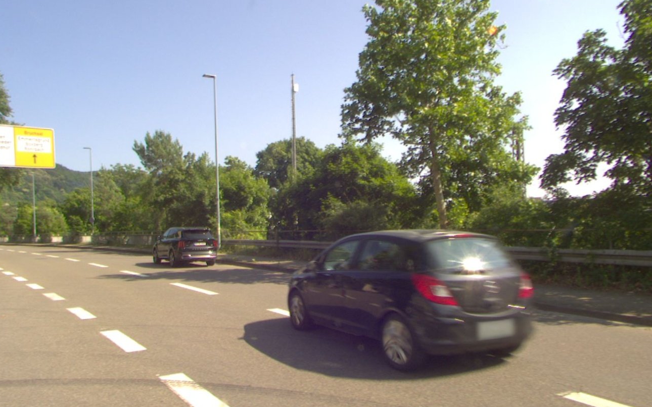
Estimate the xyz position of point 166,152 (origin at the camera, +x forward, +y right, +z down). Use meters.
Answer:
(40.03, -13.10, -3.97)

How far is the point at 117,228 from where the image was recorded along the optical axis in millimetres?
50182

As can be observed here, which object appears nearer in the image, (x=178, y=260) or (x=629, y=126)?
(x=629, y=126)

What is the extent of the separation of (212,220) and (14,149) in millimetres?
11932

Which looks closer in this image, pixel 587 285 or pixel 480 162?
pixel 587 285

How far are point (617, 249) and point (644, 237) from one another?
67 centimetres

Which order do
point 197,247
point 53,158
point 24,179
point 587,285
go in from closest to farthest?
point 587,285, point 197,247, point 53,158, point 24,179

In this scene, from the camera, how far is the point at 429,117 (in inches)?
592

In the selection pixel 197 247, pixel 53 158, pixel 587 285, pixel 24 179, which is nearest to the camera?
pixel 587 285

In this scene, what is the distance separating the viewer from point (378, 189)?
21.9m

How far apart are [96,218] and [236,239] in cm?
3849

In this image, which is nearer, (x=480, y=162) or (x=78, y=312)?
(x=78, y=312)

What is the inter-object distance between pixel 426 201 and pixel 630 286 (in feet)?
33.9

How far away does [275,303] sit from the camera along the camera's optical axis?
10365mm

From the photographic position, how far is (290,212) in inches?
1005

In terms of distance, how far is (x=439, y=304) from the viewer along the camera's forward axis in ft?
15.8

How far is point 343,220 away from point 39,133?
20.2 m

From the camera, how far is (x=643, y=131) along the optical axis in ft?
33.5

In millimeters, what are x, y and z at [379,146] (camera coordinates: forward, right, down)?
(22869, 2382, -2465)

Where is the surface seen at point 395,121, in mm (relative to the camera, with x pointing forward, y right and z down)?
(17267, 2342, -2669)

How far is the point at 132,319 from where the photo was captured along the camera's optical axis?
27.6 ft

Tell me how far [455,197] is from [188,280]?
1080 cm

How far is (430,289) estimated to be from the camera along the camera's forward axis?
4893 mm
